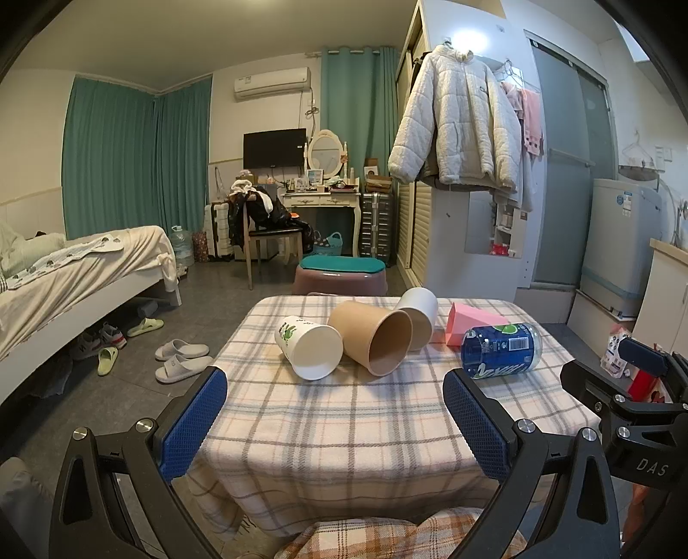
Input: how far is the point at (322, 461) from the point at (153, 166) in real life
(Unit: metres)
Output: 4.072 metres
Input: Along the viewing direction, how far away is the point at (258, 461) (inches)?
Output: 8.2 inches
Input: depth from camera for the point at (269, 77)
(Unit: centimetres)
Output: 213.7 centimetres
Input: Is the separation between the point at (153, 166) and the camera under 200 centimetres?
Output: No
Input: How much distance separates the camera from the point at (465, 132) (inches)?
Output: 36.4 inches
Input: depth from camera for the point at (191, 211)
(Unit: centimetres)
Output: 299.5 centimetres
